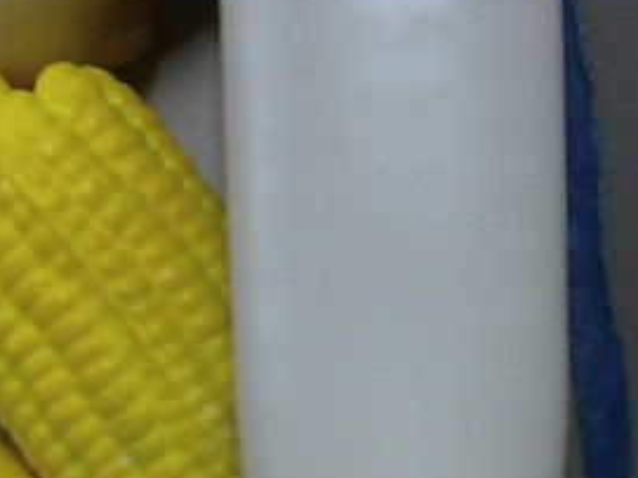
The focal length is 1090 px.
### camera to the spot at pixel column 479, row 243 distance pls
11.7 cm

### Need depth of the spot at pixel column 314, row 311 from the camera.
11.9 cm

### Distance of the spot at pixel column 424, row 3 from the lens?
11.8 cm

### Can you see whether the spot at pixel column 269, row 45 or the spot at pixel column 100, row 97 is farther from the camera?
The spot at pixel column 100, row 97

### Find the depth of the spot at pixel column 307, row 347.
11.9 cm

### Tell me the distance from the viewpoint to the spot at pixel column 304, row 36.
12.0 cm

